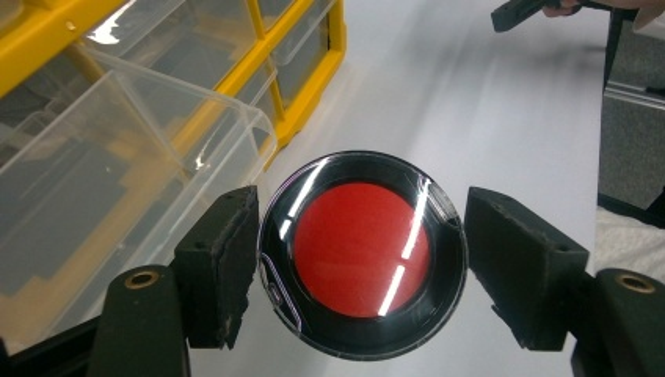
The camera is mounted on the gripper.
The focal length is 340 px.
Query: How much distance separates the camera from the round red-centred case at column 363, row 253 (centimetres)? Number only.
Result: 8.4
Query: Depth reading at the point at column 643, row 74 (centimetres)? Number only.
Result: 119.2
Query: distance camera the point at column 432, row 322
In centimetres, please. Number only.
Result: 7.8
